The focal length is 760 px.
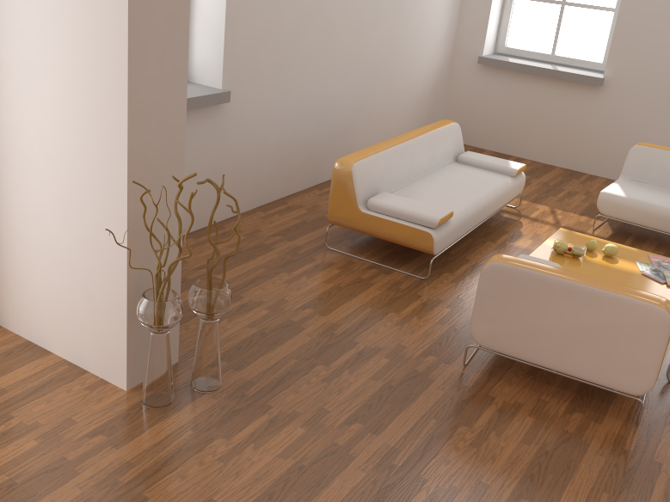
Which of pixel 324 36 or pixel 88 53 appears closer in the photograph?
pixel 88 53

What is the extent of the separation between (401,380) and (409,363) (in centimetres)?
19

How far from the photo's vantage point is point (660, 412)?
389cm

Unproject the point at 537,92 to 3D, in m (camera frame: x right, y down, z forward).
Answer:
(2.16, -1.69, 8.11)

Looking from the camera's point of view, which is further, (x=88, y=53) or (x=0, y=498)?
(x=88, y=53)

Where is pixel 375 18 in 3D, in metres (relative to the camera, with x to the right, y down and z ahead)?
(0.36, -2.08, 6.79)

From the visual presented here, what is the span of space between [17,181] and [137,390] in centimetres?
113

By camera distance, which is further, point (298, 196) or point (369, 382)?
point (298, 196)

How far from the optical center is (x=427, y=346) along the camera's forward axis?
426 centimetres

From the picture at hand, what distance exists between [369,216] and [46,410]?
99.3 inches

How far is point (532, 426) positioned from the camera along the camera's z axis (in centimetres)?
365

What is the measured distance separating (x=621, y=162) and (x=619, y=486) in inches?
206

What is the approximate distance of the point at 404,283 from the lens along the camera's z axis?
16.4 feet

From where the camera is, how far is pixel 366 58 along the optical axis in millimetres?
6868

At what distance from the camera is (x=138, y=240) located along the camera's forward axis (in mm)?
3330

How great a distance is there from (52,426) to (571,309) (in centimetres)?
243

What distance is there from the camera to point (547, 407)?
382cm

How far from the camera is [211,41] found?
204 inches

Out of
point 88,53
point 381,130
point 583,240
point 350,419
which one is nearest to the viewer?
point 88,53

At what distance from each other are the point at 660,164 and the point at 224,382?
4535 mm

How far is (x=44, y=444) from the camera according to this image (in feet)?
10.3

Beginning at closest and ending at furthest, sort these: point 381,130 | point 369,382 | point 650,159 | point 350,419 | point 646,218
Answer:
point 350,419
point 369,382
point 646,218
point 650,159
point 381,130

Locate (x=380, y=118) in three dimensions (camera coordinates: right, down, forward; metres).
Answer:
(0.44, -1.30, 7.44)
